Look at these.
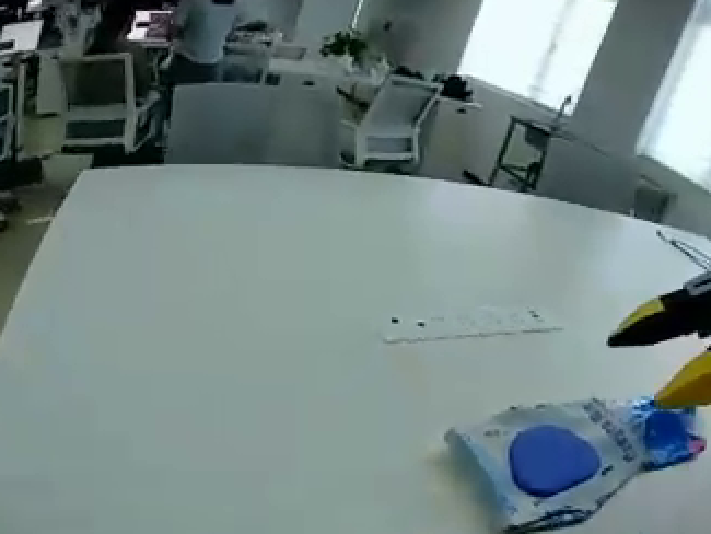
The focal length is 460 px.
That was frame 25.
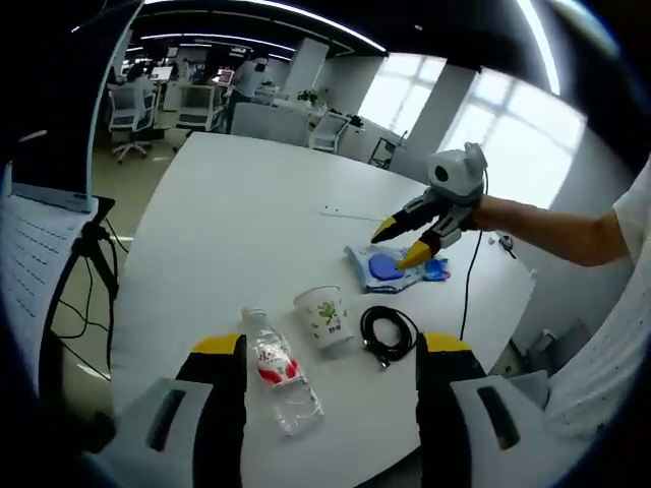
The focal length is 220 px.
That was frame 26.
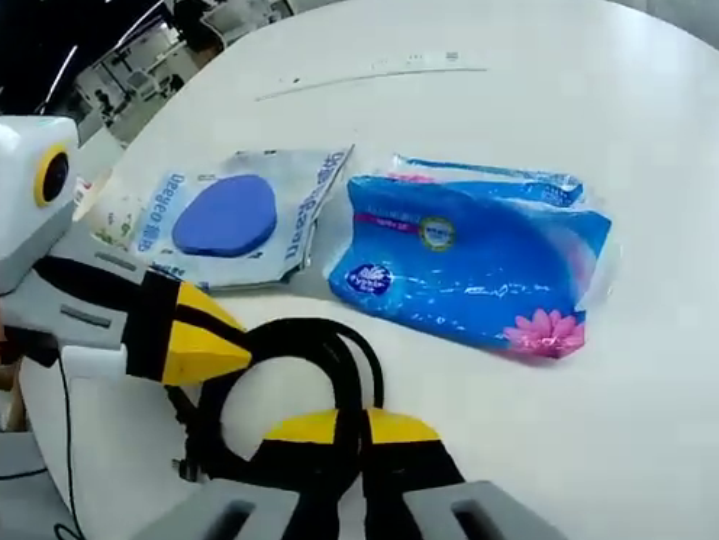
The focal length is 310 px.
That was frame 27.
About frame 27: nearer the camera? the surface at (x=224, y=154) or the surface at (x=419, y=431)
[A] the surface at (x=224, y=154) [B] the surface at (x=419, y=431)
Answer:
B
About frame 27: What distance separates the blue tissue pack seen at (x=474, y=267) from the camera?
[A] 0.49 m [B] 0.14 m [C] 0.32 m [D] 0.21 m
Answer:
B
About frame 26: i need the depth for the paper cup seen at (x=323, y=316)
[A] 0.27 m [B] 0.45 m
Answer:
A
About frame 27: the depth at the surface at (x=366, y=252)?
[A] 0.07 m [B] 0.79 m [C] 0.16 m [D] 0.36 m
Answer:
C
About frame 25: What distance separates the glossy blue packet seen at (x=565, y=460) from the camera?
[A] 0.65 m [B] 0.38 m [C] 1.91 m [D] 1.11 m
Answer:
B
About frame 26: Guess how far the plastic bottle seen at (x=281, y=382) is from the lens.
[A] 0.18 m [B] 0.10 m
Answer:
A
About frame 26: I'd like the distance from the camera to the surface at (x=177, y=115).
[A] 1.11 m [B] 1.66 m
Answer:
B
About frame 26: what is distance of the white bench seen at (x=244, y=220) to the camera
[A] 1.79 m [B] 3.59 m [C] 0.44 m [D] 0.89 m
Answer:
C
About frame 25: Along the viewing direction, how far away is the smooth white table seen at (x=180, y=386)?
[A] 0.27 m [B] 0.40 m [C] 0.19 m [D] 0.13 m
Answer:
B
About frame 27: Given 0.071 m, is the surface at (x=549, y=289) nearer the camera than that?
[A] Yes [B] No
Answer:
B
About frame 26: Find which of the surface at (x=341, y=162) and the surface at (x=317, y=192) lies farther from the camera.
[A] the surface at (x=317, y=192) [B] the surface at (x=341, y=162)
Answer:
B
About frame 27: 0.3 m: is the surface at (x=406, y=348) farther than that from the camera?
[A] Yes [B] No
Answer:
B
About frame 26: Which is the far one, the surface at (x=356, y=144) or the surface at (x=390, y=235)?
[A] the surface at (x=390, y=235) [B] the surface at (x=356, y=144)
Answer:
B
